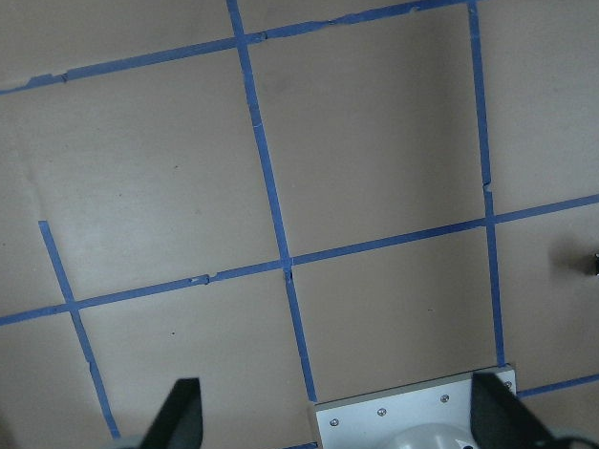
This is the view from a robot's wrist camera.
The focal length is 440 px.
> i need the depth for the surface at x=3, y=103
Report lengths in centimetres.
Roughly 44.4cm from the viewpoint.
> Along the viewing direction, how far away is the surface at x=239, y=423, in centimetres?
About 55.3cm from the camera.
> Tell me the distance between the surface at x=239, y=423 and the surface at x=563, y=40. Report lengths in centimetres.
57.1cm
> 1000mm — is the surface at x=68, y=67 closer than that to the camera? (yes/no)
Yes.
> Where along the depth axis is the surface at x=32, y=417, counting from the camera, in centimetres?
The depth is 53.2cm.
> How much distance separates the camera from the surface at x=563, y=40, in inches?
Close to 18.3in.
